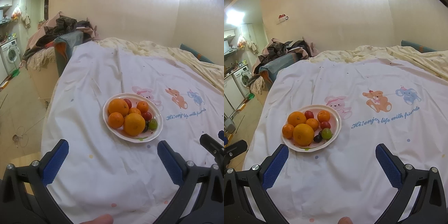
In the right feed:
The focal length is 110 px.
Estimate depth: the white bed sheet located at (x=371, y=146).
25.1 centimetres
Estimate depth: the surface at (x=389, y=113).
33.8 centimetres
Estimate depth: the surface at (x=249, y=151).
26.7 centimetres
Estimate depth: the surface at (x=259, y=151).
25.8 centimetres
